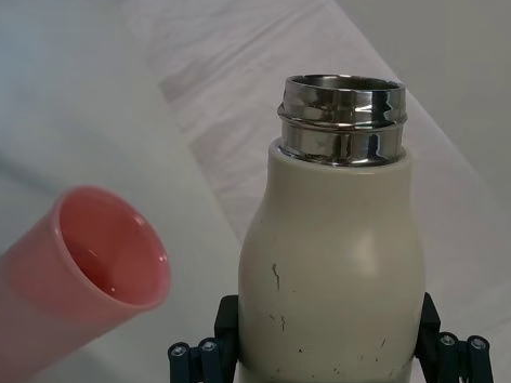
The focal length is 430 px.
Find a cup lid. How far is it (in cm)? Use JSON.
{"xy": [67, 282], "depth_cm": 16.5}
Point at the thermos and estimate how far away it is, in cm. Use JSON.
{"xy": [332, 269], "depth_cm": 13.3}
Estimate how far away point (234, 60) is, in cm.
70.5
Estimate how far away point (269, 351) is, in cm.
14.4
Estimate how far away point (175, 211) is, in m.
0.458
